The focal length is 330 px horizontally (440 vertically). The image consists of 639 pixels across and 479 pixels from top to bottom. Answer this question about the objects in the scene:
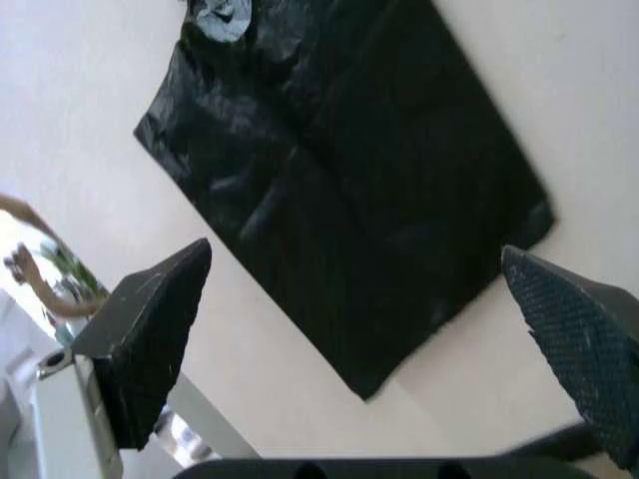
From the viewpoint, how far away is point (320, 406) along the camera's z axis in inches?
25.25

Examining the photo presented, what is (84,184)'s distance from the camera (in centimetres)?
59.1

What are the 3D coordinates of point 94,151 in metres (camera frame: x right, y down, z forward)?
(-0.380, -0.116, 0.556)

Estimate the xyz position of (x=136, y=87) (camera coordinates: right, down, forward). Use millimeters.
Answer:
(-269, -173, 486)

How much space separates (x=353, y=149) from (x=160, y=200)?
356mm

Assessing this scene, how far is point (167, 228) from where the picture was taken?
0.58 m

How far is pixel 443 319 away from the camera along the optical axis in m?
0.43

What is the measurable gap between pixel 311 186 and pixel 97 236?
0.48 m

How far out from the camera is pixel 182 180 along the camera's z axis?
0.40m

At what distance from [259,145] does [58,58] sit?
367mm

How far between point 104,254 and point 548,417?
836 mm

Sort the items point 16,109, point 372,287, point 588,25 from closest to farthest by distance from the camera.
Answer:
1. point 588,25
2. point 372,287
3. point 16,109

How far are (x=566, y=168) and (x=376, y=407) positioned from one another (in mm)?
413

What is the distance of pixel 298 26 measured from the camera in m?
0.36

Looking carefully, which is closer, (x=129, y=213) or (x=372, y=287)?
(x=372, y=287)

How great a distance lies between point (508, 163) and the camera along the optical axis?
36.5 centimetres

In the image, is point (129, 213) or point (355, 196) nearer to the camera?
point (355, 196)

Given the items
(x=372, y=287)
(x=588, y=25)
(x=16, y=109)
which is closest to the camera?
(x=588, y=25)

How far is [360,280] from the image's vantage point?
1.439 ft

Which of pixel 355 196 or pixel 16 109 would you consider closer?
pixel 355 196

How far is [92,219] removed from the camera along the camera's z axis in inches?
24.49

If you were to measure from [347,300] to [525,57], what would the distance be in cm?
29.6

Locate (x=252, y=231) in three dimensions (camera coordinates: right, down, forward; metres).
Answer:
(-0.080, -0.009, 0.419)
